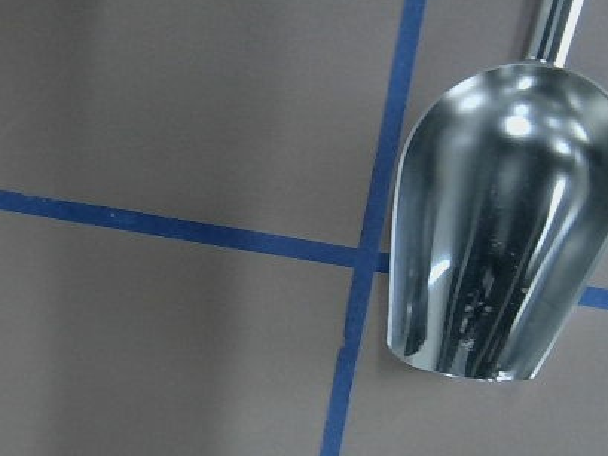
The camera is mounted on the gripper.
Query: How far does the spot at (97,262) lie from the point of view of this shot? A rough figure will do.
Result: The depth is 34 centimeters.
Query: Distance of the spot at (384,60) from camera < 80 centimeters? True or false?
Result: true
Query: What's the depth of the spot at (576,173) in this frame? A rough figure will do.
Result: Depth: 30 centimeters.
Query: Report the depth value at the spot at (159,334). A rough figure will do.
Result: That's 34 centimeters.
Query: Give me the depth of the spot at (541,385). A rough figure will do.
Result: About 34 centimeters from the camera.
